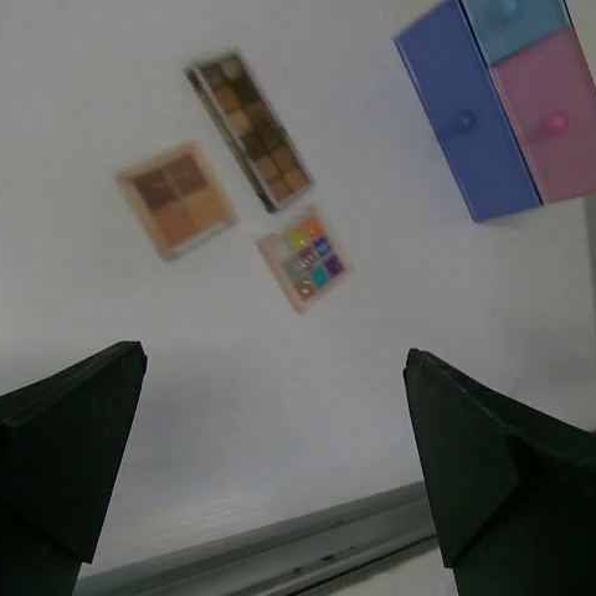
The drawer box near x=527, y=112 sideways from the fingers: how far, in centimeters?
Estimate: 23.4 centimeters to the right.

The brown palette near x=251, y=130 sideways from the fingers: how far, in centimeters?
Estimate: 2.8 centimeters to the left.

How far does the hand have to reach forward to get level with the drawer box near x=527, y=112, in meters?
Estimated 0.363 meters.

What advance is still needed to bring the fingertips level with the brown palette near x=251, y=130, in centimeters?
Approximately 27.9 centimeters.

